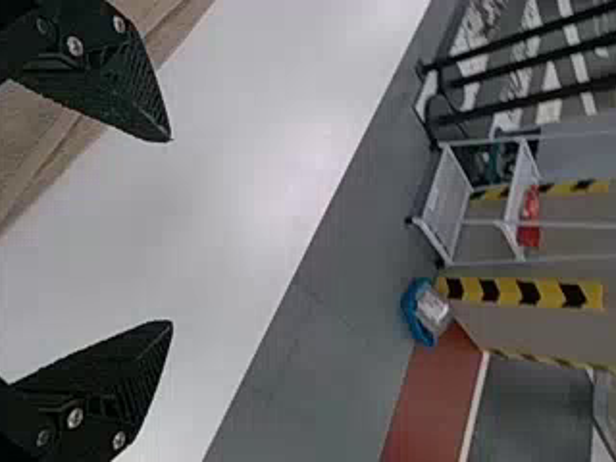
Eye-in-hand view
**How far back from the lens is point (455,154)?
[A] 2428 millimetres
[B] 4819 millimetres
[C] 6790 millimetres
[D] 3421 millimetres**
[A]

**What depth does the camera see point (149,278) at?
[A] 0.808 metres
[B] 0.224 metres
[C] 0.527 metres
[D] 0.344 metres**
[D]

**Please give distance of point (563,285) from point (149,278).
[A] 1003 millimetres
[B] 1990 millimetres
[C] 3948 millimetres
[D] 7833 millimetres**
[B]

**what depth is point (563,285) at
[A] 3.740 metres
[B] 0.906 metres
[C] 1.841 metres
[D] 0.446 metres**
[C]

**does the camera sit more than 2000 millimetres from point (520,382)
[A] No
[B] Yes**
[B]

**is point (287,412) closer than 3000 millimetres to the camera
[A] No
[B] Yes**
[B]

